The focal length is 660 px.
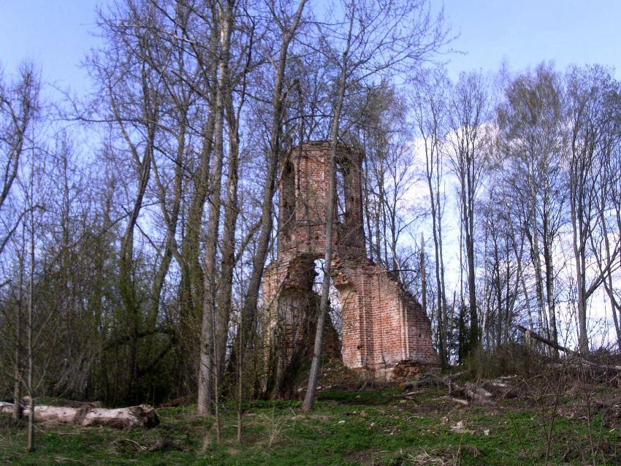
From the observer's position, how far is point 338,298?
1978cm

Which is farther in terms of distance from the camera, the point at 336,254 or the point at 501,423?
the point at 336,254

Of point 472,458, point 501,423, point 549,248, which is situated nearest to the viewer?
point 472,458

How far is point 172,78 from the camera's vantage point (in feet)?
45.4

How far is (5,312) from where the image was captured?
809cm

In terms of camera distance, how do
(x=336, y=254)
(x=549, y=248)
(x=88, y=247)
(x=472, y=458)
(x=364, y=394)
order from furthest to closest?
(x=549, y=248)
(x=336, y=254)
(x=364, y=394)
(x=88, y=247)
(x=472, y=458)

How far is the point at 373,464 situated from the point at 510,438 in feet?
7.06

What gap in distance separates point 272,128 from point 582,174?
13575 mm

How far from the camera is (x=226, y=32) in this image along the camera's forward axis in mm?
12766

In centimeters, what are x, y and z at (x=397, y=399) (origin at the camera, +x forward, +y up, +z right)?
(1367, -345, 179)

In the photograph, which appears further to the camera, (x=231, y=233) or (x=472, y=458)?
(x=231, y=233)

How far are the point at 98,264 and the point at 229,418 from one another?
416cm

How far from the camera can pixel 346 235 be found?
1377 centimetres

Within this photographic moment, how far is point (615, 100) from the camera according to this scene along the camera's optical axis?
22000 millimetres

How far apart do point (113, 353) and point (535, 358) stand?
7.89m

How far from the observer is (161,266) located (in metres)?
14.1

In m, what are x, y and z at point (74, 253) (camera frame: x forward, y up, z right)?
(11.40, -0.35, -4.08)

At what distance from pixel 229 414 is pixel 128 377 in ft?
9.23

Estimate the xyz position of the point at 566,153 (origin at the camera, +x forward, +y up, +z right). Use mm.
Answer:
(22609, 2712, 8760)

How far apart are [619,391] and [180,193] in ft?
29.8

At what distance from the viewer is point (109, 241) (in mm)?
13922

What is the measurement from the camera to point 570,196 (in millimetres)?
22750

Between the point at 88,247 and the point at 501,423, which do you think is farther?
the point at 88,247
